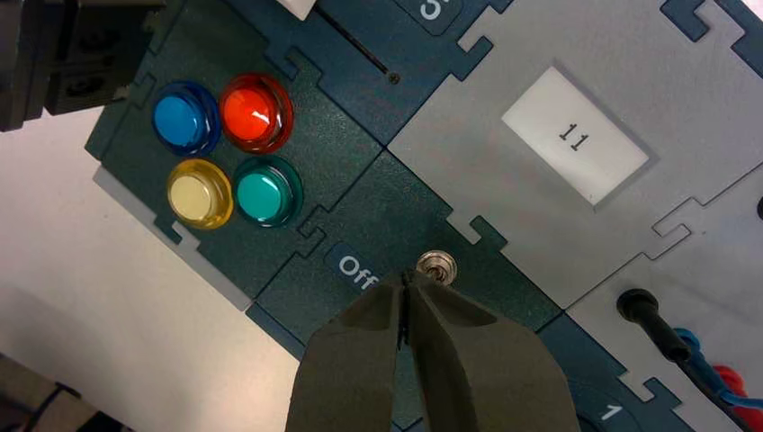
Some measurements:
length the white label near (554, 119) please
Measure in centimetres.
Somewhere around 4.7cm.

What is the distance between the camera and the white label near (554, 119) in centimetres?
Around 13.5cm.

